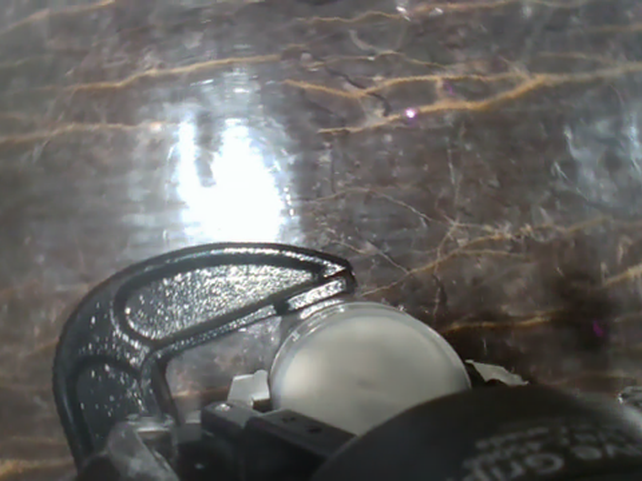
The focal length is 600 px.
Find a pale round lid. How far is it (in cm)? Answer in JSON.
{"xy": [365, 362], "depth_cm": 21.0}
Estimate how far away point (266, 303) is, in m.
0.26
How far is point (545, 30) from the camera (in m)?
0.28
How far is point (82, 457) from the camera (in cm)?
26.1
